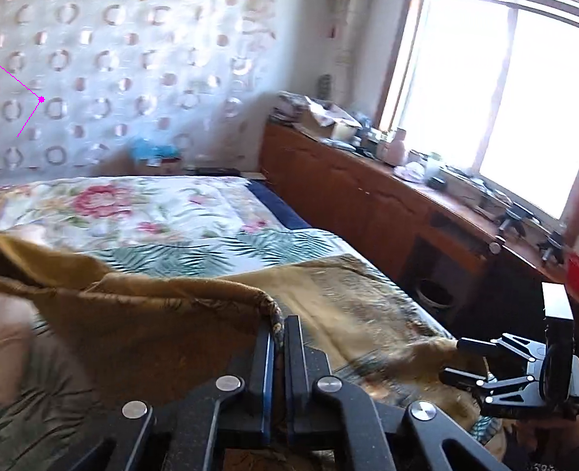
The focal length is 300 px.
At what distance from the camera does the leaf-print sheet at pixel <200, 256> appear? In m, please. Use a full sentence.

The range from the camera to the leaf-print sheet at pixel <200, 256> is 0.4 meters.

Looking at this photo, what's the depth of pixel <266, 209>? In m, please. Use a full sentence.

In camera coordinates, pixel <266, 209> has a depth of 1.3 meters.

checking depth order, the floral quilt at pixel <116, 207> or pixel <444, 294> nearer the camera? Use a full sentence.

Comparing the floral quilt at pixel <116, 207> with pixel <444, 294>, the nearer to the camera is the floral quilt at pixel <116, 207>.

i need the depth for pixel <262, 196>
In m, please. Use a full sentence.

The depth of pixel <262, 196> is 1.4 meters.

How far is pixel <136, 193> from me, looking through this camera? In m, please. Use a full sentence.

The scene depth at pixel <136, 193> is 1.1 meters.

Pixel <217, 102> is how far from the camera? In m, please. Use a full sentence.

In camera coordinates, pixel <217, 102> has a depth of 1.9 meters.

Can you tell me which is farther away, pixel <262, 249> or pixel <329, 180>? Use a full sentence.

In terms of distance to the camera, between pixel <262, 249> and pixel <329, 180> the larger belongs to pixel <329, 180>.

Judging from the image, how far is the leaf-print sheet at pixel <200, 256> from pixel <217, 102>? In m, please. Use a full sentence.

The Euclidean distance from the leaf-print sheet at pixel <200, 256> to pixel <217, 102> measures 1.8 meters.

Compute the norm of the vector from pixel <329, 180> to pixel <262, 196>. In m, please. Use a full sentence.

distance from pixel <329, 180> to pixel <262, 196> is roughly 0.5 meters

